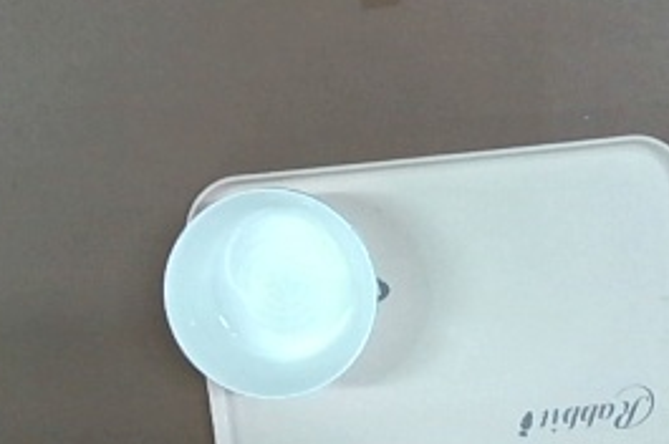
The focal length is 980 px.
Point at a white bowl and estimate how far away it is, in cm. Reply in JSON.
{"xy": [271, 276], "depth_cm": 58.9}
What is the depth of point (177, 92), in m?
0.59
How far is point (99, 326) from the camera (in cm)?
60.8
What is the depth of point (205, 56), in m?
0.59
